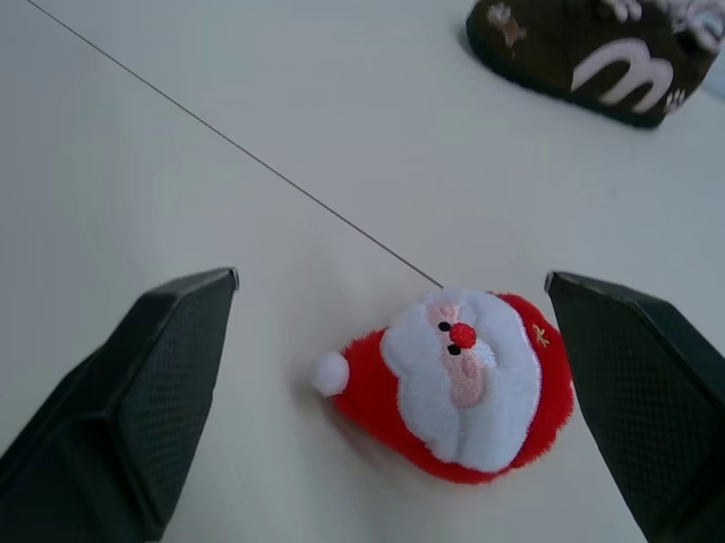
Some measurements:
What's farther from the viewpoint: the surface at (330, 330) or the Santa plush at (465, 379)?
The surface at (330, 330) sits farther back.
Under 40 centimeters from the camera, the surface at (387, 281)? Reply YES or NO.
YES
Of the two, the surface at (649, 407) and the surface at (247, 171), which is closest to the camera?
Looks like the surface at (649, 407).
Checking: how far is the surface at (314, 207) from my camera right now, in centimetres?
Maybe 23.8 centimeters.
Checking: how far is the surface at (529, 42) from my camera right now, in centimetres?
Its depth is about 37.2 centimeters.
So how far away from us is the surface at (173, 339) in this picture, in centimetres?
It's roughly 6.8 centimeters from the lens.
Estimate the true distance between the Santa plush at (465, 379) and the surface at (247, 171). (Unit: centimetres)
I'd say 15.8 centimeters.
